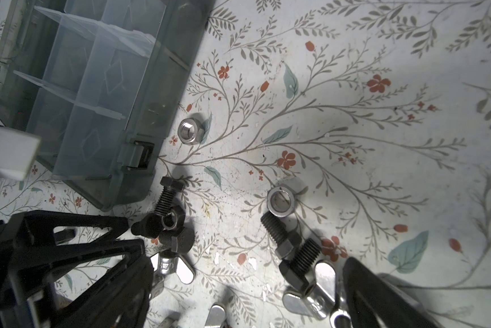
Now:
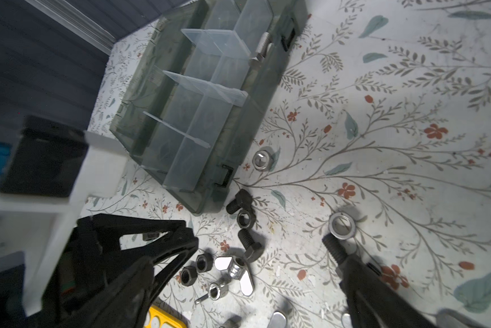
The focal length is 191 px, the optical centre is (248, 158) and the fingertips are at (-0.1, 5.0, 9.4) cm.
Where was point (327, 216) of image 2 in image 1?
[266, 191]
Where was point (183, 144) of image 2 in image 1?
[73, 116]
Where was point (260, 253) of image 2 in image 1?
[195, 242]
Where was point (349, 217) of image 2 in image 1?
[289, 191]
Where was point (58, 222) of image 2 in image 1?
out of view
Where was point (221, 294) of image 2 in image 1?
[156, 292]
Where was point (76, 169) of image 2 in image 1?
out of view
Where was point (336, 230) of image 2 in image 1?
[275, 207]
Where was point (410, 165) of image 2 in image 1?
[352, 125]
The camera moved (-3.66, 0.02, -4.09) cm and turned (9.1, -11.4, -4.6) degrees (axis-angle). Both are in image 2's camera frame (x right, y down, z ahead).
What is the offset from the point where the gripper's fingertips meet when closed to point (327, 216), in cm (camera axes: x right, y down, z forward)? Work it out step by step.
Match in image 1: (266, 191)
Lens distortion: small
With the camera's turn undone = (266, 191) rotated by (-9.1, 11.4, 4.6) degrees = (303, 229)
Disparity in x = 303 - 327 = -24 px
Pixels from centre = 303 - 248 = 55 px
Depth = (focal length × move right - pixels from centre × move ahead) / disparity = (191 × (-3.66) - 55 × (-4.09)) / (-24) = (-699.06 - (-224.95)) / (-24) = -474.11 / (-24) = 19.8 cm
Right of the camera ≈ 8.2 cm
Down from the camera ≈ 5.6 cm
From the fingertips = (right, down, depth) - fingertips = (8.2, 5.6, 19.8) - (-0.1, 5.0, 9.4) = (8.3, 0.6, 10.4) cm
Between the fingers? no
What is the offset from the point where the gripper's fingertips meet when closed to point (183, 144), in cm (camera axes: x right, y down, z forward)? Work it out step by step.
Match in image 1: (73, 116)
Lens distortion: small
With the camera's turn undone = (73, 116) rotated by (-9.1, 11.4, 4.6) degrees = (138, 140)
Disparity in x = 138 - 183 = -45 px
Pixels from centre = 138 - 248 = -110 px
Depth = (focal length × move right - pixels from centre × move ahead) / disparity = (191 × (-3.66) - (-110) × (-4.09)) / (-45) = (-699.06 - 449.9) / (-45) = -1148.96 / (-45) = 25.5 cm
Right of the camera ≈ -8.7 cm
Down from the camera ≈ -1.7 cm
From the fingertips = (right, down, depth) - fingertips = (-8.7, -1.7, 25.5) - (-0.1, 5.0, 9.4) = (-8.6, -6.7, 16.1) cm
Between the fingers? no
